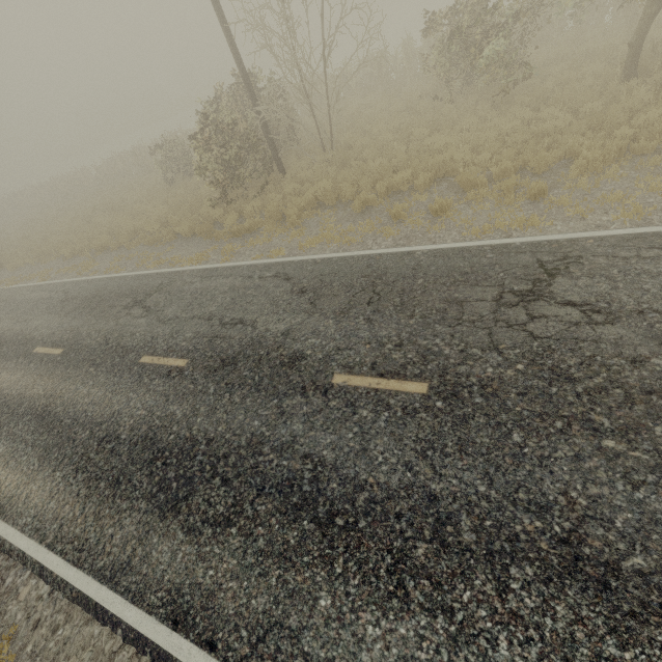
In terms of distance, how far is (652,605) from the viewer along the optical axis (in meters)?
2.75

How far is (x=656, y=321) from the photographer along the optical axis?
4.33 metres

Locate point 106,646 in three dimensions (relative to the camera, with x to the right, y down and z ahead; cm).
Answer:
(-277, 390, 409)

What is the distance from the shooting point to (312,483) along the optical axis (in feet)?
14.4

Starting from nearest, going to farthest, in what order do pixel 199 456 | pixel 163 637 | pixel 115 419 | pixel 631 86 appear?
1. pixel 163 637
2. pixel 199 456
3. pixel 115 419
4. pixel 631 86

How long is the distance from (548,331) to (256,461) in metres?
4.61

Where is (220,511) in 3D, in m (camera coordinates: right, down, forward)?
(-1.53, 2.49, 4.59)

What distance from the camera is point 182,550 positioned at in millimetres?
4413

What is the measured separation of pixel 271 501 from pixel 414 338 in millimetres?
3219

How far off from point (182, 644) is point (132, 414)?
402cm

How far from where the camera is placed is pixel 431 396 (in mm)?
4636

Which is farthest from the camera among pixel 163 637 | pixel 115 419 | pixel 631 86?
pixel 631 86

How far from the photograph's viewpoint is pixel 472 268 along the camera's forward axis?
622cm

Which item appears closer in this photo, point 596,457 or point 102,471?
point 596,457

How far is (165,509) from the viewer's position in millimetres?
4890

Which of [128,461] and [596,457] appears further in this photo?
[128,461]

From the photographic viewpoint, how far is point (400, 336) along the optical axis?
18.3 feet

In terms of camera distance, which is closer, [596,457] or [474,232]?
[596,457]

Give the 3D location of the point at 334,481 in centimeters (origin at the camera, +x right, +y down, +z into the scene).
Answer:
(5, 196, 430)

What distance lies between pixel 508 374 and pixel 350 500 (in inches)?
105

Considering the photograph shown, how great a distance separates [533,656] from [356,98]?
2141 centimetres
